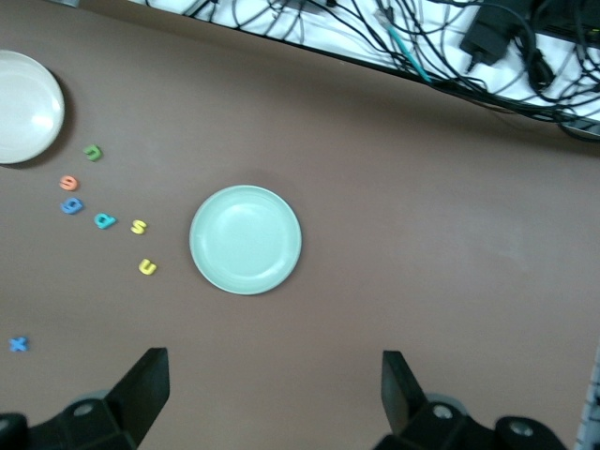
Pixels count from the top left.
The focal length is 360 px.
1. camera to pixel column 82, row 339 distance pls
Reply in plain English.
From where the picture was taken, pixel column 82, row 339 is about 66.4 cm away.
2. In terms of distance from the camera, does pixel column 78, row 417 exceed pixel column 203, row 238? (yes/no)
no
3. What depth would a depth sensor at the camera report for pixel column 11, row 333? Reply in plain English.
The distance from the camera to pixel column 11, row 333 comes out to 65.7 cm.
